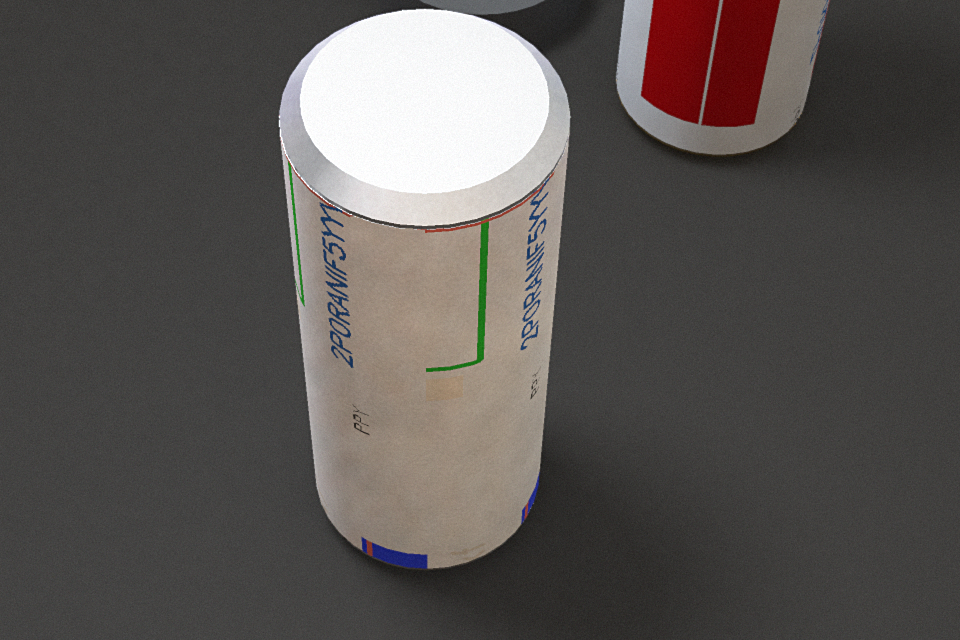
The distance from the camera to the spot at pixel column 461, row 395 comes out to 36.2 cm.
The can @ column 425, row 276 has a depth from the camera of 32.8 cm.
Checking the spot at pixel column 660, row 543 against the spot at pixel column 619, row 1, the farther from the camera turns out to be the spot at pixel column 619, row 1.
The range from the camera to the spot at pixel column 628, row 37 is 48.5 cm.
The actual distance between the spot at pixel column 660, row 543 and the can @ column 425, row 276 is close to 12.8 cm.
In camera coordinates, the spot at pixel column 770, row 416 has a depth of 45.0 cm.
